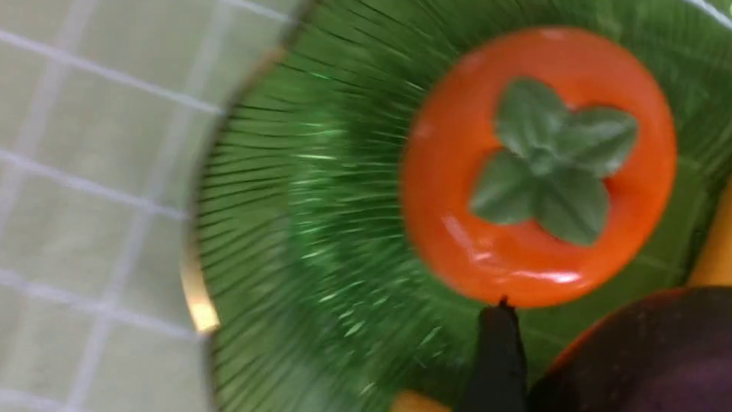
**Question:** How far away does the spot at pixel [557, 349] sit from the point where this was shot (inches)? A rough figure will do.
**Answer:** around 10 in

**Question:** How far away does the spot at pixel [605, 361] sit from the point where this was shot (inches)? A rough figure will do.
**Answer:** around 4 in

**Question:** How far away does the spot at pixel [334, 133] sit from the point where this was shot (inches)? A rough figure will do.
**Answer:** around 10 in

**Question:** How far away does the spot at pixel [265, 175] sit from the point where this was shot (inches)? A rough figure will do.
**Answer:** around 9 in

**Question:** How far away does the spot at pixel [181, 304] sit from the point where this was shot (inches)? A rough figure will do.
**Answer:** around 11 in

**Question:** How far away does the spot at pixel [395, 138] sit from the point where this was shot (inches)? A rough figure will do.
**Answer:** around 10 in

